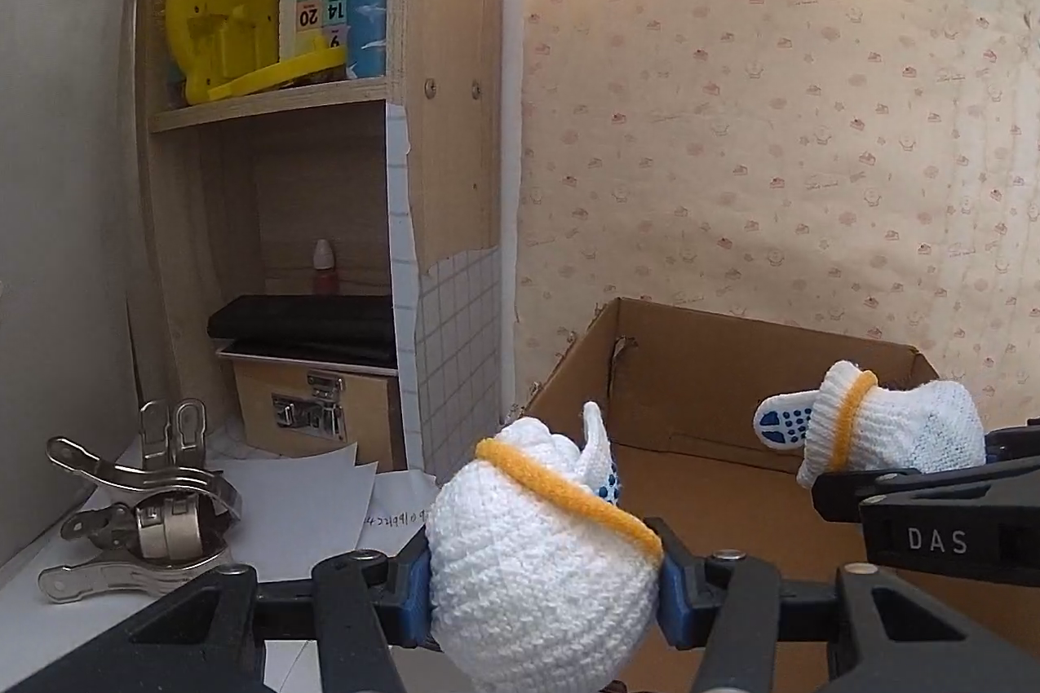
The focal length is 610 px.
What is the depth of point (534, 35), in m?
0.358
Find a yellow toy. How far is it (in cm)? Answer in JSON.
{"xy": [228, 26], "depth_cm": 31.3}
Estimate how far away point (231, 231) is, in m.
0.417
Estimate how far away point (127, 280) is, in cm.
34.9
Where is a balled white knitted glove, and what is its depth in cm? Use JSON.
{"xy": [530, 580], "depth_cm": 10.5}
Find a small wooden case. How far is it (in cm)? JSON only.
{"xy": [308, 391], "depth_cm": 39.4}
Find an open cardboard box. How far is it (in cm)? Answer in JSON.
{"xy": [726, 361], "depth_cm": 40.9}
